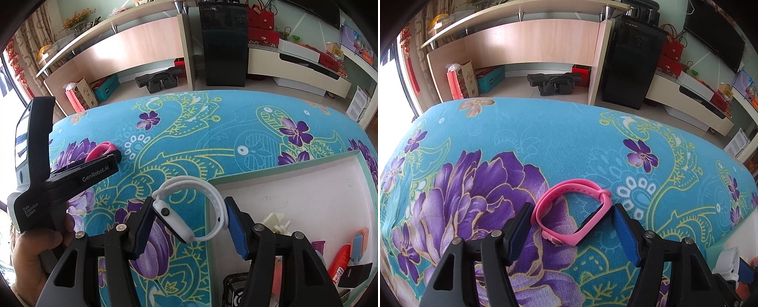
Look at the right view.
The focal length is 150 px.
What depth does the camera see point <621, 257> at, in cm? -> 9.7
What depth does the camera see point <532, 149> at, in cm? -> 14.9
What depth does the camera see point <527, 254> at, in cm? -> 9.5
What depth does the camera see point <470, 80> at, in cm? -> 78.6
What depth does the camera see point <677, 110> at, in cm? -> 99.4
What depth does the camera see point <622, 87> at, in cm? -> 89.3
